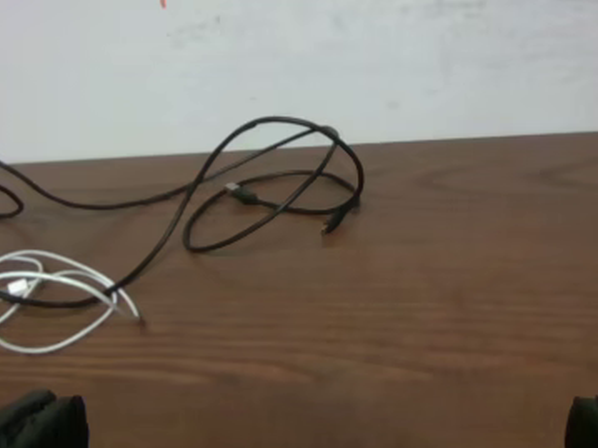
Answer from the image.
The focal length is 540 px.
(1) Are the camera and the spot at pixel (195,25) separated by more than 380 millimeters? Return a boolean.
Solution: True
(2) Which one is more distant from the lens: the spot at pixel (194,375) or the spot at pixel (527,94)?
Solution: The spot at pixel (527,94).
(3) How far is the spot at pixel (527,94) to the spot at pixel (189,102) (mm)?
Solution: About 368 millimeters.
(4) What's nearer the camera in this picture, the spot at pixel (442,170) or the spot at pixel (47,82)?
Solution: The spot at pixel (442,170).
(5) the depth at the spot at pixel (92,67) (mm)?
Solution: About 609 millimeters.
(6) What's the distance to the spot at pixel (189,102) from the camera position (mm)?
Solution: About 614 millimeters.
